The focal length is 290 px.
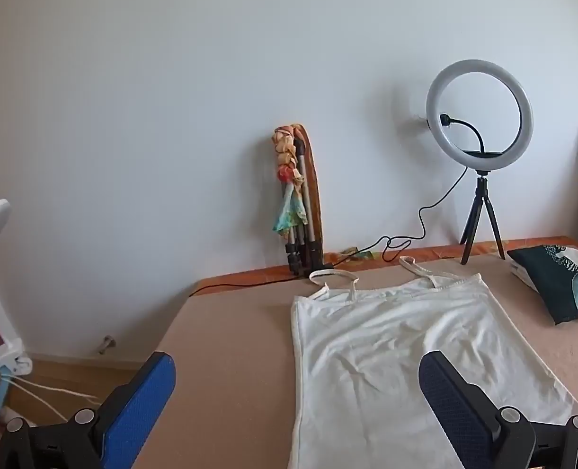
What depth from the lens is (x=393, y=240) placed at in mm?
710

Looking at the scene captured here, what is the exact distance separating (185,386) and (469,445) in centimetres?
42.0

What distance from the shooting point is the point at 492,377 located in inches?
10.94

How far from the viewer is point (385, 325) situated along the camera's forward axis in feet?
1.426

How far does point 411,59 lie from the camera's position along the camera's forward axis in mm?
557

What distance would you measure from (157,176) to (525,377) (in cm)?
84.1

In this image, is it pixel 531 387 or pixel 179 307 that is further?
pixel 179 307

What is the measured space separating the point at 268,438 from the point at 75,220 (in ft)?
2.712

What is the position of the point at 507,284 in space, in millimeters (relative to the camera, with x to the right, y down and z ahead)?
(454, 90, 475)

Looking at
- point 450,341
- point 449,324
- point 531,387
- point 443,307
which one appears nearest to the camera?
point 531,387

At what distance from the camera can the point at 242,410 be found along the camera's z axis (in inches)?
12.79

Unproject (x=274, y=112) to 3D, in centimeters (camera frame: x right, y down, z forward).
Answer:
(-3.3, -27.8, 62.1)

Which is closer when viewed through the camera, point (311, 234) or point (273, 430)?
point (273, 430)

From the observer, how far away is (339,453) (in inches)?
9.47

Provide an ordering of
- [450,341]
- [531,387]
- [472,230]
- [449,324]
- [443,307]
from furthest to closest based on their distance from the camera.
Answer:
[472,230], [443,307], [449,324], [450,341], [531,387]

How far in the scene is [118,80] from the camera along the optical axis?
58.9 centimetres

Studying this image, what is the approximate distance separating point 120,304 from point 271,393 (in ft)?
2.304

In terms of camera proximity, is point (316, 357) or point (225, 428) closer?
point (225, 428)

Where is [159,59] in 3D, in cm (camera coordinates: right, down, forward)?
(-31.7, -44.0, 57.4)

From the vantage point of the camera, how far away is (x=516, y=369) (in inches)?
10.90

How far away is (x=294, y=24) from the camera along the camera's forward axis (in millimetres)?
544

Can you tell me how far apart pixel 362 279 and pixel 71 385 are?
1199 millimetres

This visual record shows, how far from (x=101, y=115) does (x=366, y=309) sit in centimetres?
80.0
